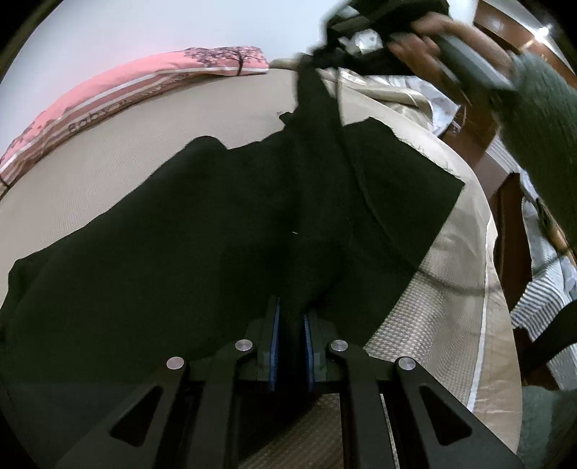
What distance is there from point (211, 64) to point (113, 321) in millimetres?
498

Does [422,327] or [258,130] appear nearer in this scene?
[422,327]

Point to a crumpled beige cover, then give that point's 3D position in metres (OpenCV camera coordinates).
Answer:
(382, 86), at (0.324, -0.555, 0.587)

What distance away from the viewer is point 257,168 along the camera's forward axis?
6.91 inches

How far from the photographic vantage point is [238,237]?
0.135 meters

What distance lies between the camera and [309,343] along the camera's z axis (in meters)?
0.076

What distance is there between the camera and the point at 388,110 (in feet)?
1.286

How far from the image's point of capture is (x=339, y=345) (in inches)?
2.85

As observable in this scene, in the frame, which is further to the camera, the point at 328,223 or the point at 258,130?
the point at 258,130

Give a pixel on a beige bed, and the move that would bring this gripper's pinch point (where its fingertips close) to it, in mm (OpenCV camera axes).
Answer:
(108, 154), offset (-221, -144, 56)

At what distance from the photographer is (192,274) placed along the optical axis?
0.385 ft

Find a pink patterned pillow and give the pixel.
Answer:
(144, 75)

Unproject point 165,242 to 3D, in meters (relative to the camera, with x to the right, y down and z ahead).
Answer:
(-0.078, -0.001, 0.124)

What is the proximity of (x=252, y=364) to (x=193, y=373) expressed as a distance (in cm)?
2.1

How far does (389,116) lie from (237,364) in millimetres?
476

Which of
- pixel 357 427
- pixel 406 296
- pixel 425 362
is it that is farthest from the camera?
pixel 406 296

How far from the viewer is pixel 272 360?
6.7 centimetres

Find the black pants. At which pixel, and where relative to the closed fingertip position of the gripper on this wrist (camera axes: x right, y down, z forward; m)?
(224,231), offset (-0.042, -0.043, 0.006)

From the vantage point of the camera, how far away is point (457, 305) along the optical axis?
0.144m

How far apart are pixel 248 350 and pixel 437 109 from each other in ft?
3.451

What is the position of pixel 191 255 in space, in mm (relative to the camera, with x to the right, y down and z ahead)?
(-59, 7, 123)
